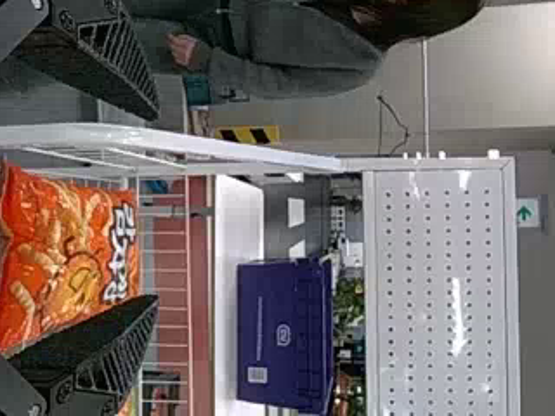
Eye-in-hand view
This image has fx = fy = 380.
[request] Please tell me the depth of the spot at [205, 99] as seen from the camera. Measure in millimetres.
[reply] 1755
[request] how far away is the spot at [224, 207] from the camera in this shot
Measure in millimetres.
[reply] 1359
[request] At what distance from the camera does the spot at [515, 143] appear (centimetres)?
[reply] 229.8
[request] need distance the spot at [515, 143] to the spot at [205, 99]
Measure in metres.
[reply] 1.945
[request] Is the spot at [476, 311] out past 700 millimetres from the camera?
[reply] no
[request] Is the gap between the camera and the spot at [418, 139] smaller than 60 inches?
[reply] no
